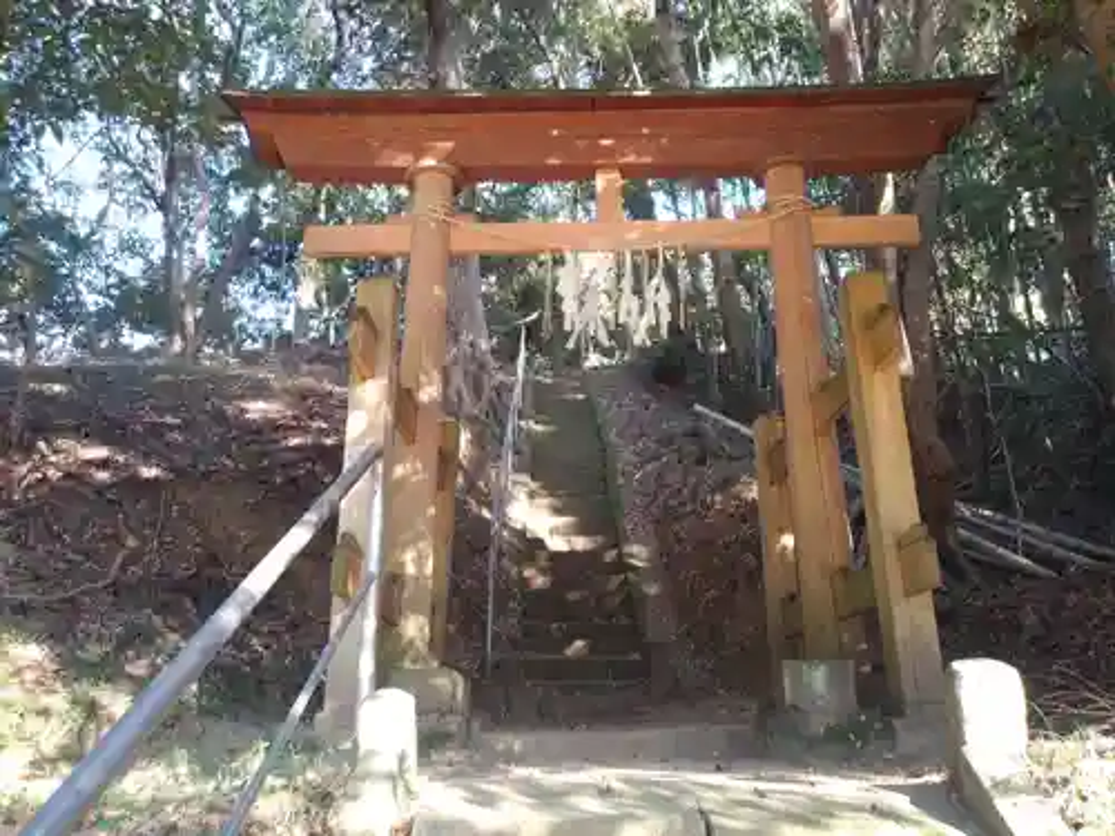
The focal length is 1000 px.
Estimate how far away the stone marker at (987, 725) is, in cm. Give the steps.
Edges: (987, 658), (987, 777)
Real size across the line of sight ~ 30.5 cm
Size in pixels = 777 - 658 = 119 px
Depth = focal length * real size / size in pixels = 1000 * 30.5 / 119 = 256.3 cm
